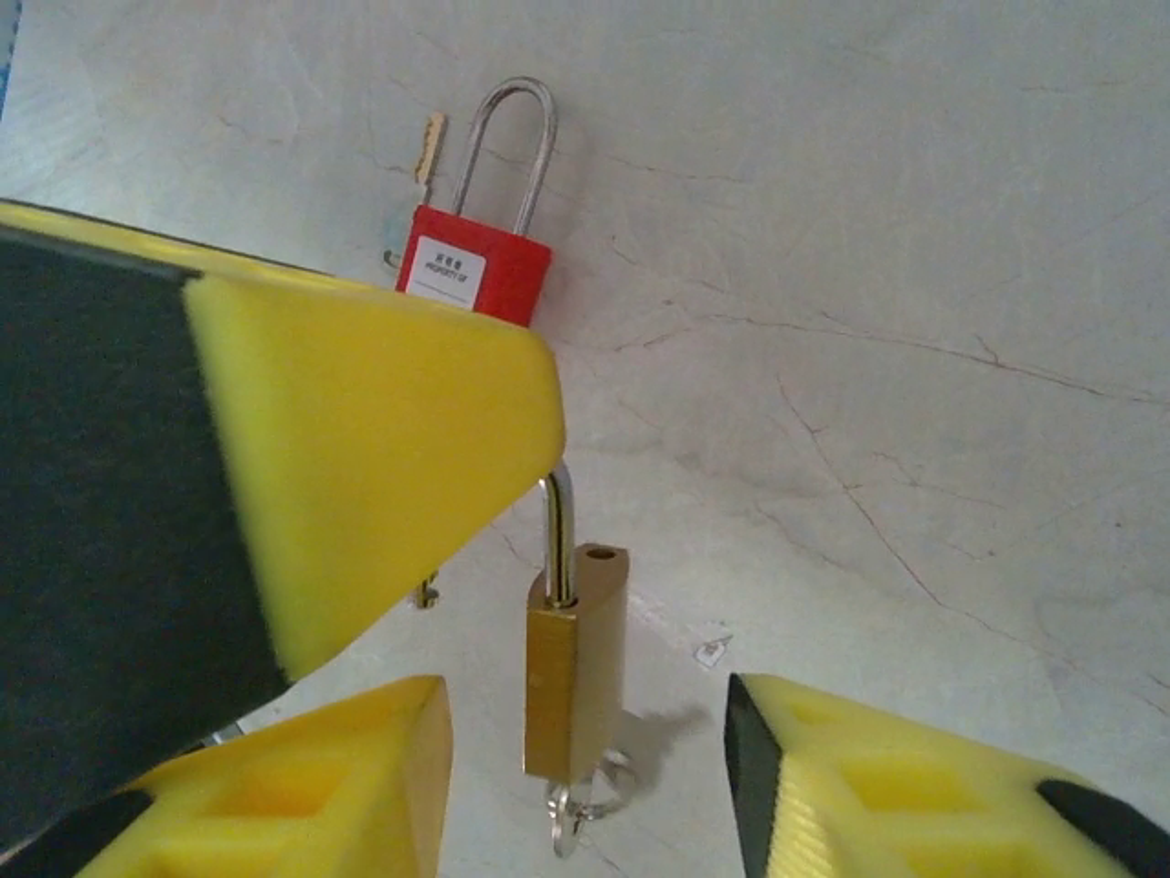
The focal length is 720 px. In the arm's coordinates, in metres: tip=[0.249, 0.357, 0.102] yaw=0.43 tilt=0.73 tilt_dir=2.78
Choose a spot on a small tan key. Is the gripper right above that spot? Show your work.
Small tan key: at (432, 147)
Where the gripper would land: (790, 601)
Offset right in the picture: about -0.110 m
Offset up in the picture: about 0.136 m
Picture right, in the arm's axes = (cos(yaw), sin(yaw)) = (cos(0.43), sin(0.43)) = (0.909, 0.417)
Picture up, in the arm's axes = (-sin(yaw), cos(yaw)) = (-0.417, 0.909)
Move = offset right * picture right + offset up * picture up = -0.110 * (0.909, 0.417) + 0.136 * (-0.417, 0.909) = (-0.157, 0.078) m
Target = tip + move = (0.249, 0.357) + (-0.157, 0.078) = (0.092, 0.435) m
Distance to move = sqrt((-0.157)^2 + 0.078^2) = 0.175 m
Lined up (within 0.02 m)? 0.175 >= 0.02, so no
